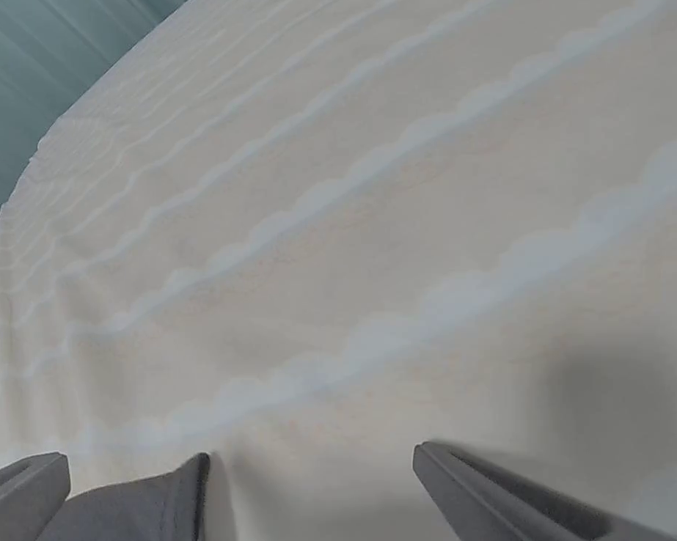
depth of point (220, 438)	5.1 inches.
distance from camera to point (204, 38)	17.8 inches.
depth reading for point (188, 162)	10.1 inches.
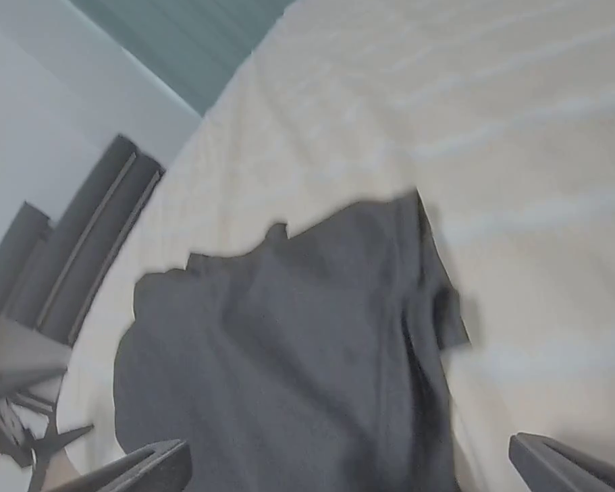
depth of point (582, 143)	6.2 inches.
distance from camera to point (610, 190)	5.3 inches.
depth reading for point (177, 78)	81.7 inches.
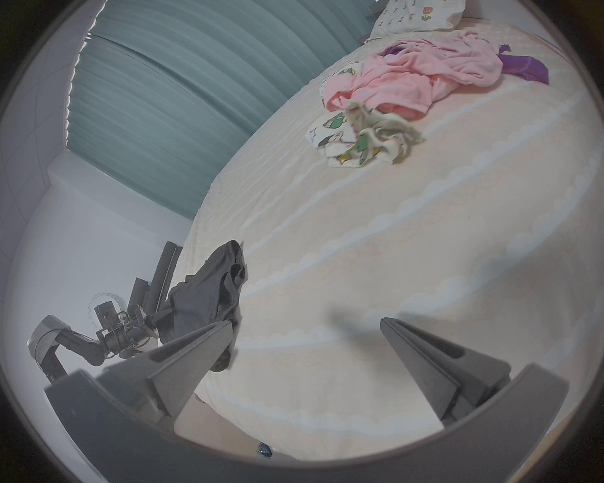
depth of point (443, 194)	4.1 inches.
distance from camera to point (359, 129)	5.9 inches.
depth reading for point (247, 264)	10.4 inches.
